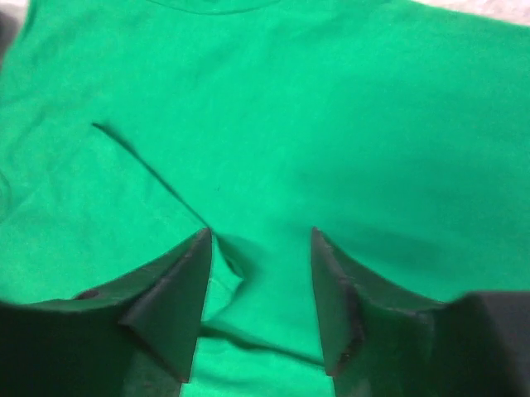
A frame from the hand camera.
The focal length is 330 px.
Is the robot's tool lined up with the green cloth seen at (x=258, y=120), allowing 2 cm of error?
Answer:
yes
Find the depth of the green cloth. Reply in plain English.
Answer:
21.7 cm from the camera.
